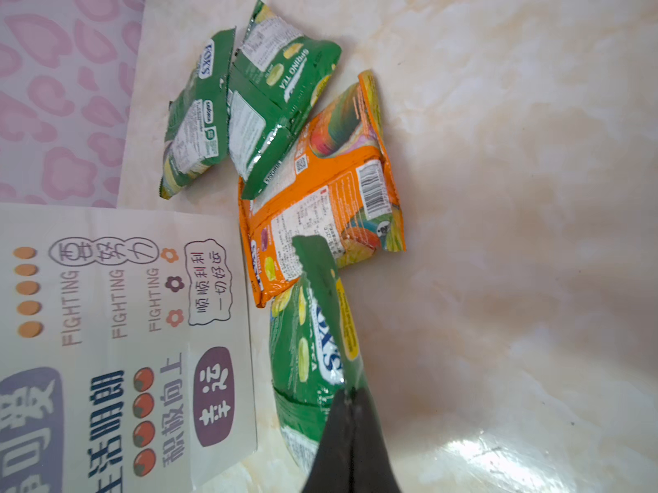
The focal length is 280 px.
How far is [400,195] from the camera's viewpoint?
0.186 m

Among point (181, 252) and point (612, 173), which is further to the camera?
point (181, 252)

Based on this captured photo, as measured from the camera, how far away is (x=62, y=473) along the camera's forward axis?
0.553ft

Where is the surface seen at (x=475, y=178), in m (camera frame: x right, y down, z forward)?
(0.087, -0.037, 0.157)

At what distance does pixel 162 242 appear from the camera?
0.234 metres

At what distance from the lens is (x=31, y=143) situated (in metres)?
0.521

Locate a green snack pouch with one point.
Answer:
(311, 341)

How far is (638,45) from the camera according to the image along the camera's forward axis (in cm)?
11.8

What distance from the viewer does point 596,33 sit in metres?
0.127

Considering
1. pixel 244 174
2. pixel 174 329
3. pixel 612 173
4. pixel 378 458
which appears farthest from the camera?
pixel 244 174

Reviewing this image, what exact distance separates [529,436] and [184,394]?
0.234m

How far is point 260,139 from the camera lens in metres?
0.238

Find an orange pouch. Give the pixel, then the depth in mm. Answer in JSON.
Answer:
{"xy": [327, 200], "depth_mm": 187}

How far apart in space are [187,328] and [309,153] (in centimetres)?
16.4

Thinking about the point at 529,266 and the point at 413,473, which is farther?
the point at 413,473

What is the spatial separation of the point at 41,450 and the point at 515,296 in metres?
0.273

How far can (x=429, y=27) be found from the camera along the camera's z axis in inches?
7.19

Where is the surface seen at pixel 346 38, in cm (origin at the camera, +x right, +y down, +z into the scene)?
(1.5, -16.1, 22.8)

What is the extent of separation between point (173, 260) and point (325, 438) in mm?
210
